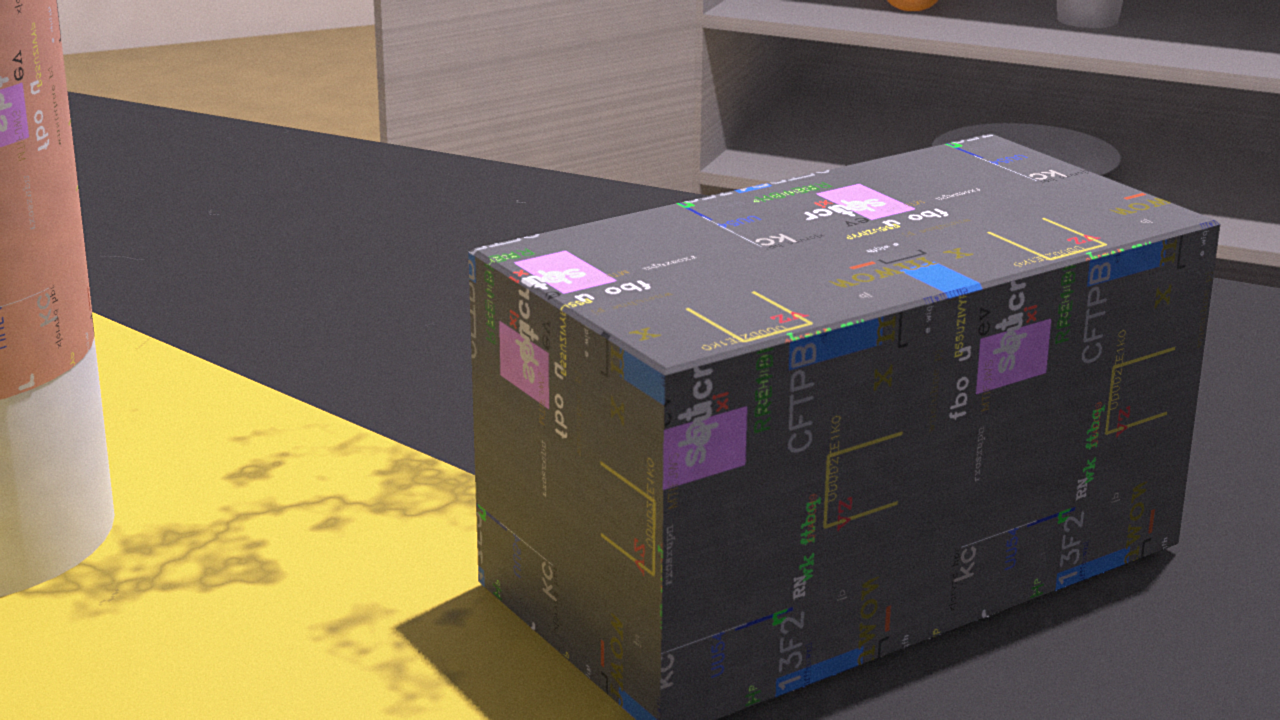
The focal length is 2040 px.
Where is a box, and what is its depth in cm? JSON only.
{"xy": [830, 415], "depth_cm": 33.9}
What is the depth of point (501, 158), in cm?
192.5
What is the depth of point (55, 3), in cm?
37.0
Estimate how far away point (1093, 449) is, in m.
0.381
